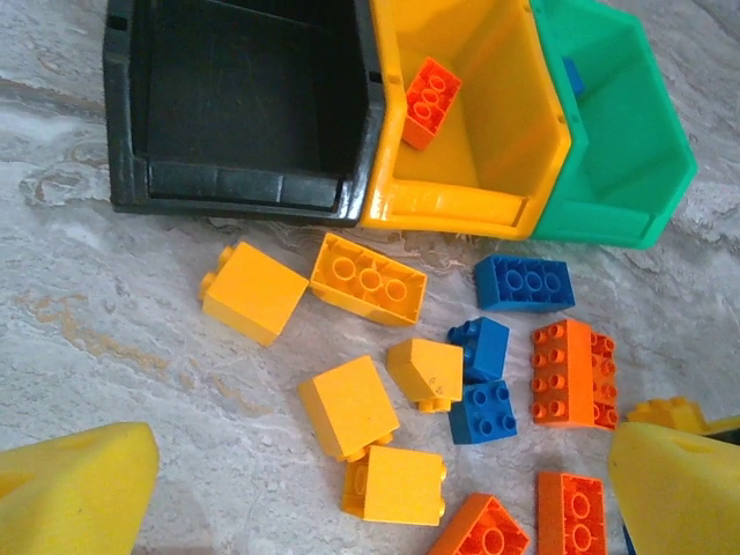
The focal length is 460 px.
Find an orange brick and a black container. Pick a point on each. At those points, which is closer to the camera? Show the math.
Orange brick: pixel (571, 523), depth ≈ 25.1 cm
Black container: pixel (245, 104), depth ≈ 27.8 cm
Comparison: 25.1 < 27.8
Closer to the camera: orange brick
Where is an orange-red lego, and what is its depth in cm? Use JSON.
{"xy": [433, 91], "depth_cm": 31.5}
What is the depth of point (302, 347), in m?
0.245
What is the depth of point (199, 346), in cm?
22.5
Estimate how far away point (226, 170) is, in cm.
21.5
